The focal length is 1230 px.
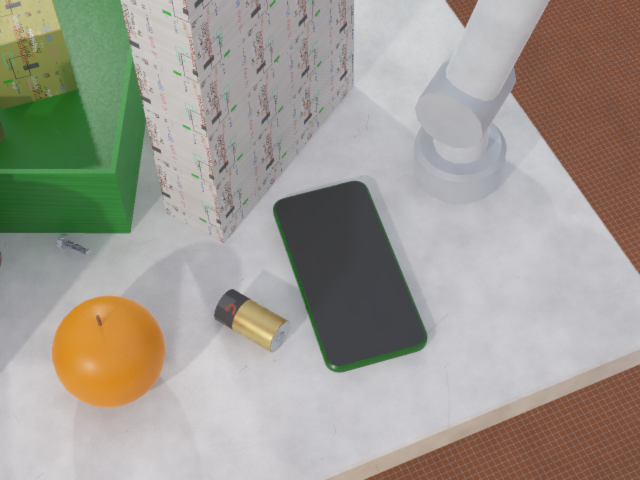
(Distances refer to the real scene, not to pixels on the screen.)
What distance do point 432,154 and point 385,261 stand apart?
9.4 centimetres

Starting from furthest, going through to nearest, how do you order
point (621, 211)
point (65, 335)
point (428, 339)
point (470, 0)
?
point (470, 0) > point (621, 211) > point (428, 339) > point (65, 335)

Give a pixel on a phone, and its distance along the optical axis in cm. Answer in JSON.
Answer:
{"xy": [349, 277], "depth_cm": 92.1}

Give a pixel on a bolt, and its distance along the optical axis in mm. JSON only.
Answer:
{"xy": [68, 243], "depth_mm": 946}

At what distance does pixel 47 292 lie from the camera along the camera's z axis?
3.050 feet

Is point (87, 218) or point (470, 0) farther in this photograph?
point (470, 0)

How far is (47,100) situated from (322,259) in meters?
0.287

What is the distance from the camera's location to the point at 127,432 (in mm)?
861

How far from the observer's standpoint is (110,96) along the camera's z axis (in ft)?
3.406

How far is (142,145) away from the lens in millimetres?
1009

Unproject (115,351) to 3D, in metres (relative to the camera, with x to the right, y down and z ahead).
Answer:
(-0.136, 0.074, 0.821)

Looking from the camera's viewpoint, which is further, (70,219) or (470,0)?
(470,0)

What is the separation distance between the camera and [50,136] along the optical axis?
101.4 cm

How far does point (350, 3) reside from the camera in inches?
37.76

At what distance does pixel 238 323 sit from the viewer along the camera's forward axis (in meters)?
0.886

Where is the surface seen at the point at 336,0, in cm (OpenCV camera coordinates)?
(1.2, -18.1, 93.4)

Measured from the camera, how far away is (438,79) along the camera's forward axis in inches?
35.15

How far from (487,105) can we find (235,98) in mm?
182

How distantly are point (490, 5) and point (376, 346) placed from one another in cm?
25.3
